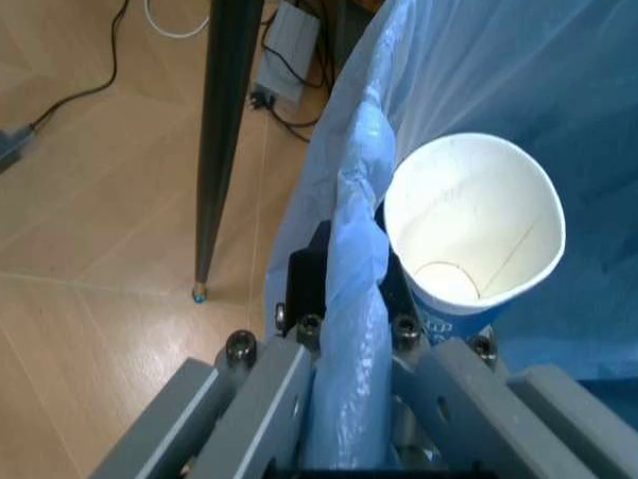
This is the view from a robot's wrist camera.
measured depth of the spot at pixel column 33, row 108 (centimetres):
83.0
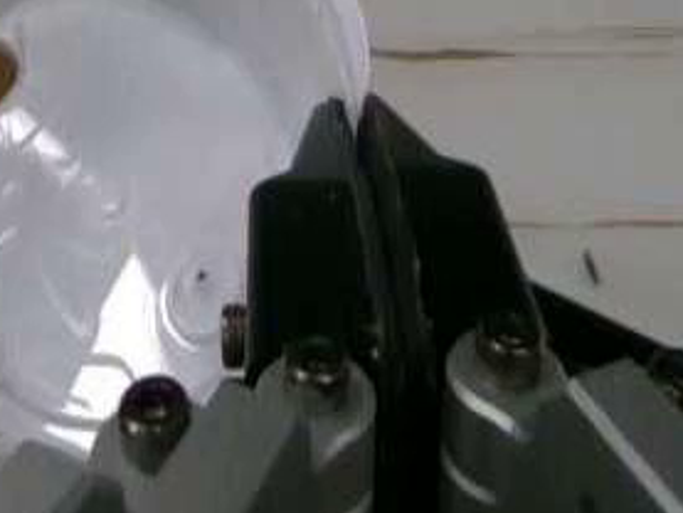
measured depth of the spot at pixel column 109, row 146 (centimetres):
15.7
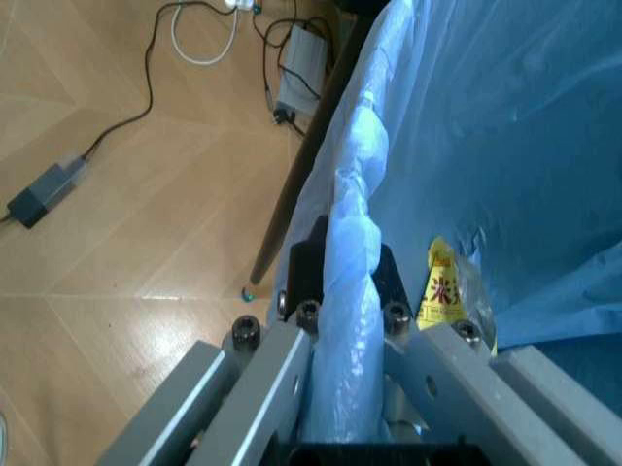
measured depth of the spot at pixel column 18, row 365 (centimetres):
67.9
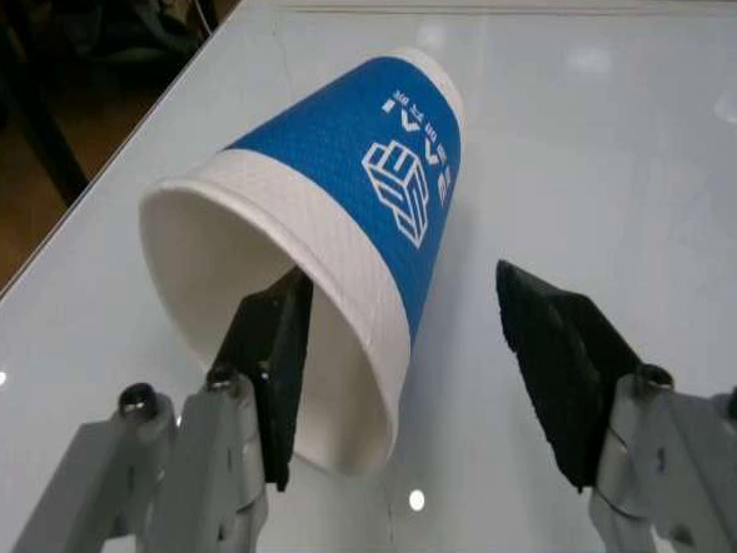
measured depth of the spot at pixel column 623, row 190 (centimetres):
21.0
